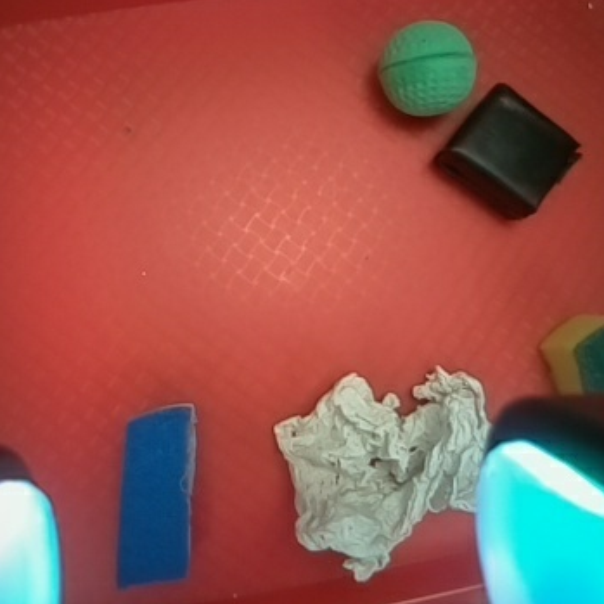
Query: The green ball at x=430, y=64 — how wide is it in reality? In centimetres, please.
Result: 4.3 centimetres.
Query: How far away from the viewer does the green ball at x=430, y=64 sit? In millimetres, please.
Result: 251 millimetres.
